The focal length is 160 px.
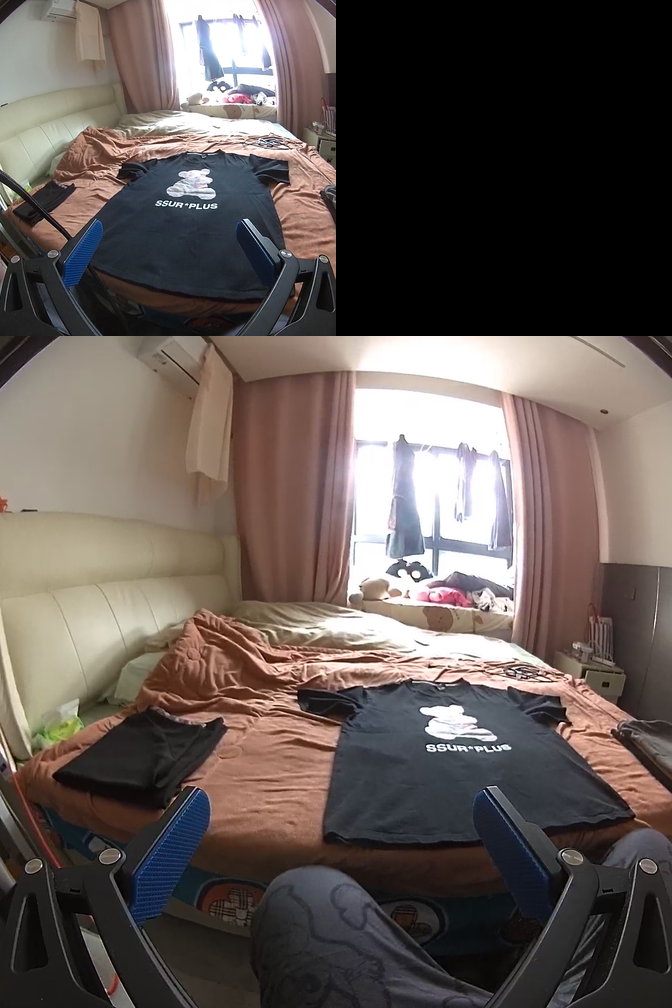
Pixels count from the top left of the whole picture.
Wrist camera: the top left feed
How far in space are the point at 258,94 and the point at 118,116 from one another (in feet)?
5.347

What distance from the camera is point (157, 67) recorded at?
1426mm

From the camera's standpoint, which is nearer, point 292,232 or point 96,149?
point 292,232

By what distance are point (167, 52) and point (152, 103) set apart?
1.870ft

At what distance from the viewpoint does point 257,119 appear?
5.052 ft

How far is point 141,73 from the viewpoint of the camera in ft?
4.796

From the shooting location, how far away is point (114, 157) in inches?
36.72

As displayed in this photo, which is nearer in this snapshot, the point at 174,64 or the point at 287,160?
the point at 287,160

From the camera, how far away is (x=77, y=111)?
117.3cm

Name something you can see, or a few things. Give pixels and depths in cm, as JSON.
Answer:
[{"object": "brown blanket", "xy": [99, 165], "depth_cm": 87.8}]

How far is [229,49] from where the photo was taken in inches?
59.11

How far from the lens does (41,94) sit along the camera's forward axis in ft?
2.748

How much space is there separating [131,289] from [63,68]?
61.12 inches

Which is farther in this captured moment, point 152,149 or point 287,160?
point 152,149

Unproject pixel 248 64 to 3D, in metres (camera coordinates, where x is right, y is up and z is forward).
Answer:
(0.974, 1.277, 1.540)

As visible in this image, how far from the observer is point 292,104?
4.185 feet

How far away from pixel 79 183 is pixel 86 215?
28.6cm

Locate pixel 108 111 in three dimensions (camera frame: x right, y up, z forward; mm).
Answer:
(-595, 572, 1498)
